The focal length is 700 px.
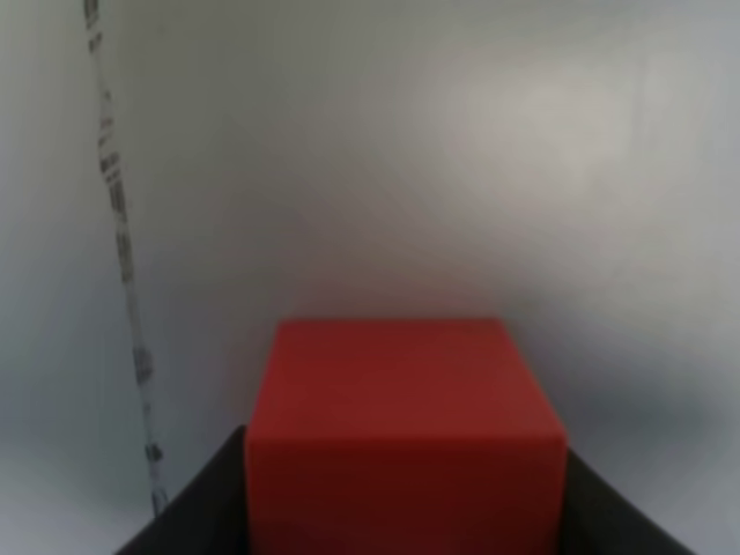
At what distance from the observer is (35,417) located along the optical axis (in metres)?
0.146

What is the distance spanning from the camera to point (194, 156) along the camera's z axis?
128mm

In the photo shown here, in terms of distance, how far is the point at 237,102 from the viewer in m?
0.124

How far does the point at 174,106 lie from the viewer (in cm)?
12.5

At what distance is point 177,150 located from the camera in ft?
0.418

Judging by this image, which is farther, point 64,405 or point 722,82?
point 64,405

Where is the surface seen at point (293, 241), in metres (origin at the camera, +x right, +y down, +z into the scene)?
(-0.014, -0.006, 0.132)

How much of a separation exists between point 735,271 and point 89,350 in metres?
0.124

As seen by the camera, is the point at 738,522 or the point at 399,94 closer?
the point at 399,94

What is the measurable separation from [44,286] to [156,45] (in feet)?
0.169

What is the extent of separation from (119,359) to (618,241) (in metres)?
0.098

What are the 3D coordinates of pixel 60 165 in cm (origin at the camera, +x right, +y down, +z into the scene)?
(-5.6, -2.0, 13.0)

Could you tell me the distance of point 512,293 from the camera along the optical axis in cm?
13.3

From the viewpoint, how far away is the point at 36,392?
14.4 cm

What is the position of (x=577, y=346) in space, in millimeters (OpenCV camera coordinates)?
(40, 14, 136)

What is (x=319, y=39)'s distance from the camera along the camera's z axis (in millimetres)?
121

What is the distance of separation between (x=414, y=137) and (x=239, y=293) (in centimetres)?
4.4

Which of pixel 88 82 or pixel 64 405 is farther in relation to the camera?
pixel 64 405

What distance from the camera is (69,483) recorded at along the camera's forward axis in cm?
15.0

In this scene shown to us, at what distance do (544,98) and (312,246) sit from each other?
0.160 ft

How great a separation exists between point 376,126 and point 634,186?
47 mm
